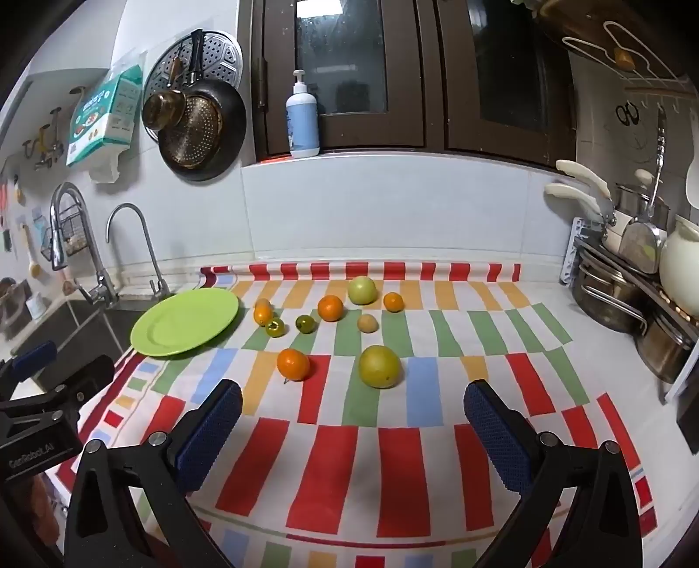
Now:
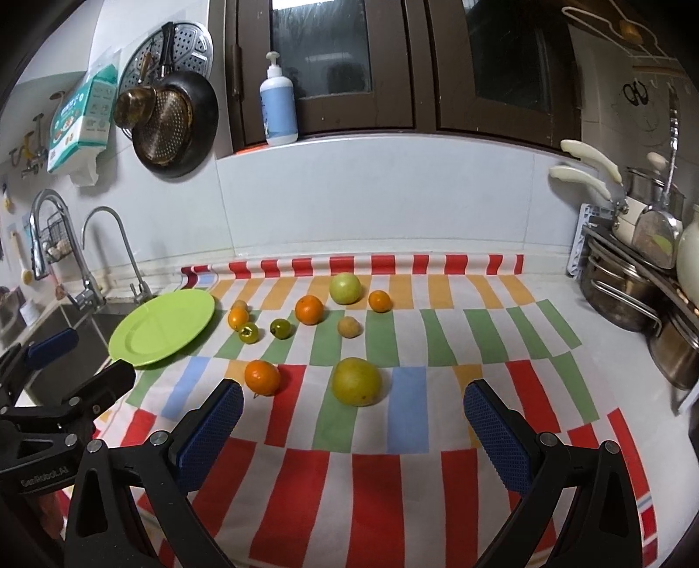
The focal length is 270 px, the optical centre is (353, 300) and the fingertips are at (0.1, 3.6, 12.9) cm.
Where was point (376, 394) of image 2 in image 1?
[397, 377]
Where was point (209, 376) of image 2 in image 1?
[238, 365]
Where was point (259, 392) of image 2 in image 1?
[290, 377]
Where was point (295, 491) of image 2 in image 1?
[327, 462]
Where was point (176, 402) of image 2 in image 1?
[205, 389]
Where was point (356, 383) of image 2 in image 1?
[381, 366]
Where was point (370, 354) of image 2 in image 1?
[387, 346]
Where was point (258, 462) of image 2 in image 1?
[291, 438]
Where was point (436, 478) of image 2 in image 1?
[451, 447]
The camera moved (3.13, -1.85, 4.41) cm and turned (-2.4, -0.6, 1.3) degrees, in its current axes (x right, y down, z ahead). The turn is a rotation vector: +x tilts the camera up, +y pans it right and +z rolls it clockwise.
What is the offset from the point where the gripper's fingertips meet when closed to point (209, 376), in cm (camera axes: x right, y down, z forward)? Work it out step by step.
Same point in image 1: (238, 365)
Lens distortion: too large to triangulate
Depth ≈ 29.9 cm
Right of the camera ≈ -18.3 cm
Down from the camera ≈ 9.6 cm
From the fingertips = (right, down, depth) - fingertips = (-18.3, 9.6, 29.9) - (0.1, 3.6, 12.9) = (-18.4, 6.0, 17.0) cm
Would the fingertips close on that exact spot? no
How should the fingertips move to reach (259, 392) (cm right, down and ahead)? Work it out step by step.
Same point in image 1: (290, 377)
Lens distortion: too large to triangulate
Depth ≈ 26.4 cm
Right of the camera ≈ -10.0 cm
Down from the camera ≈ 9.8 cm
From the fingertips = (right, down, depth) - fingertips = (-10.0, 9.8, 26.4) - (0.1, 3.6, 12.9) = (-10.1, 6.2, 13.5) cm
Would the fingertips close on that exact spot? no
